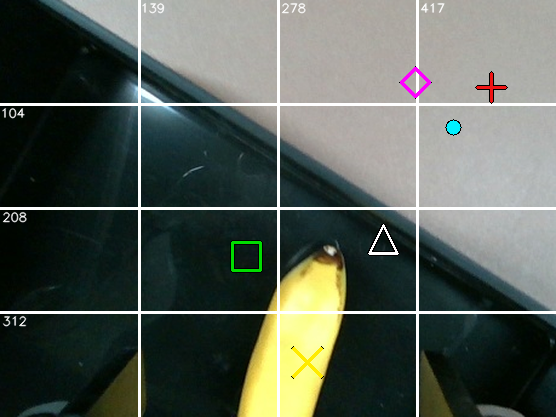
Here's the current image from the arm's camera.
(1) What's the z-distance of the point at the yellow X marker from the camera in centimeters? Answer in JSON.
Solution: {"answer_cm": 21.9}
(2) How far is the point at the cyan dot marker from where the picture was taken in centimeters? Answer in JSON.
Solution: {"answer_cm": 24.0}
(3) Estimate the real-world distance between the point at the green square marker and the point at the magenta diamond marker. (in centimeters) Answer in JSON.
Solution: {"answer_cm": 12.8}
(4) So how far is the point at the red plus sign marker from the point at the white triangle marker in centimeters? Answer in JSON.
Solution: {"answer_cm": 9.7}
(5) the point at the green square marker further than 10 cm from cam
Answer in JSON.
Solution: {"answer": true}
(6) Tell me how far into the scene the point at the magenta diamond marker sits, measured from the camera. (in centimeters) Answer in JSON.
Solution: {"answer_cm": 23.9}
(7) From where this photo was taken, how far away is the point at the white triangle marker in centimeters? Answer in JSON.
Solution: {"answer_cm": 24.8}
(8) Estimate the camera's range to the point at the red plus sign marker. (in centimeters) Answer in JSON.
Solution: {"answer_cm": 23.6}
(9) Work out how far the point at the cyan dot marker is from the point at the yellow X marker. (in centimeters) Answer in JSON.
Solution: {"answer_cm": 14.0}
